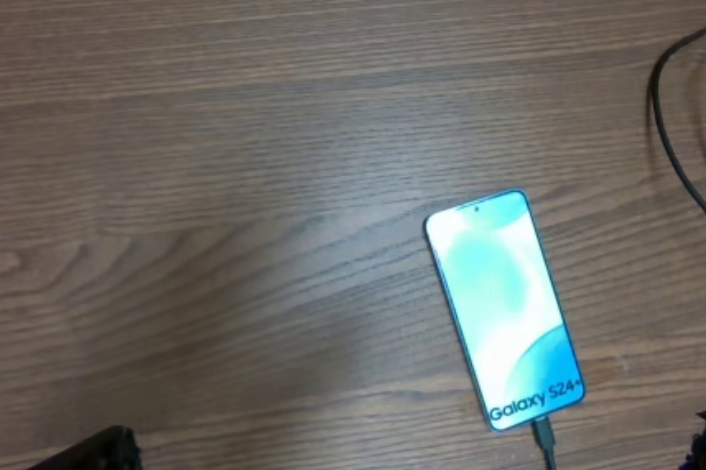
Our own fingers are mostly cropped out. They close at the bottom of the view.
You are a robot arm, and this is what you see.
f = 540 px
> what sideways move puts the gripper in line with the phone at (484, 240)?
Right by 5.8 cm.
> How much does the wrist need to advance for the fingertips to be even with the phone at (484, 240)?
About 26.9 cm.
